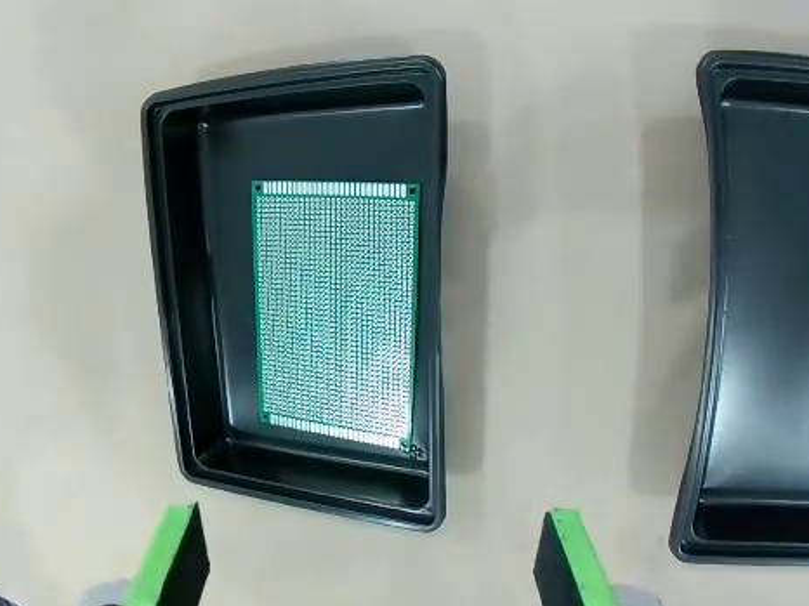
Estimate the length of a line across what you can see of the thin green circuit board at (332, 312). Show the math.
Real span ≈ 11.9 cm
Edge pixels: (329, 434), (336, 181)
Span in the image = √((336 − 329)² + (434 − 181)²) = 253 px
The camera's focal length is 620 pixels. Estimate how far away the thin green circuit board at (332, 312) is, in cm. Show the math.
Depth = focal length × real span / span in the image = 620 × 11.9 / 253 = 29.2 cm
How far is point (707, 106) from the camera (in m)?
0.173
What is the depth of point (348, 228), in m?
0.265
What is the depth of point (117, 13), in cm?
28.2
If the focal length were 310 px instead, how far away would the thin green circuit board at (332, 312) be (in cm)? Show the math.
Depth = focal length × real span / span in the image = 310 × 11.9 / 253 = 14.6 cm
